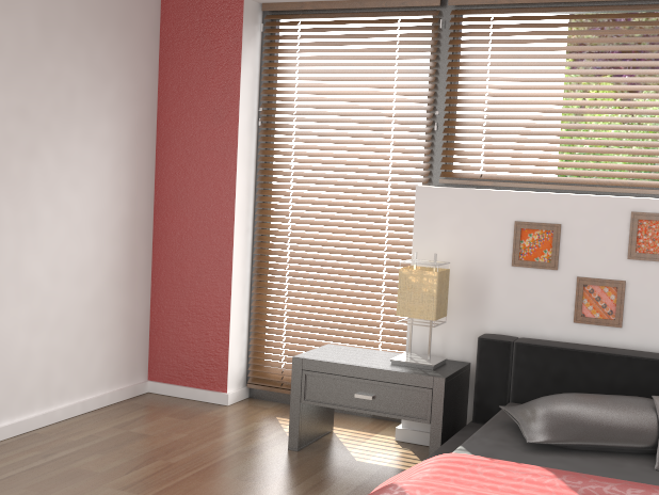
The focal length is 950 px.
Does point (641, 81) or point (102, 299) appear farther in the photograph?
point (102, 299)

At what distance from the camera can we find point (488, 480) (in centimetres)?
287

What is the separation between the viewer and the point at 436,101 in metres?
4.63

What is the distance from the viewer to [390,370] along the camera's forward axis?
3993 millimetres

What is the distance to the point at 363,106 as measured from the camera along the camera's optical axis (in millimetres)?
4761

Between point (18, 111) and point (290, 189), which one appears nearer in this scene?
point (18, 111)

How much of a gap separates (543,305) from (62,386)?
2272 mm

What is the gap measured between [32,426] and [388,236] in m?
1.92

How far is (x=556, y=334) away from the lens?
415 cm

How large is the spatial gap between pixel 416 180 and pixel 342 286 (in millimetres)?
663

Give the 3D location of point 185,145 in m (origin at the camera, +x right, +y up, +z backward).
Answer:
(-0.76, 0.54, -4.97)

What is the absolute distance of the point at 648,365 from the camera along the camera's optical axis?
3826 mm

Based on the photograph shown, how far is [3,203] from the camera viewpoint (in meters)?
4.03

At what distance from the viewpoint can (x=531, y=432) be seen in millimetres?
3372

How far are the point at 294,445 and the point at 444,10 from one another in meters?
2.18

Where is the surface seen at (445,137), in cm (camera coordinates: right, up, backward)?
(56, 53, -460)

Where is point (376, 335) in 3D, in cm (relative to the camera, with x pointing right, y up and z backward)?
(24, -45, -480)

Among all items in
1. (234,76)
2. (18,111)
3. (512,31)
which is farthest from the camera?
(234,76)

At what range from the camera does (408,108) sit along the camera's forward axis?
4661mm

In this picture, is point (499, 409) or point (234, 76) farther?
point (234, 76)

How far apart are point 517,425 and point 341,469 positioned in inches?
30.8

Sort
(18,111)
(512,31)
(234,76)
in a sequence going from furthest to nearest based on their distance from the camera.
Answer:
1. (234,76)
2. (512,31)
3. (18,111)

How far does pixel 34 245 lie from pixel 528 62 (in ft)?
7.92
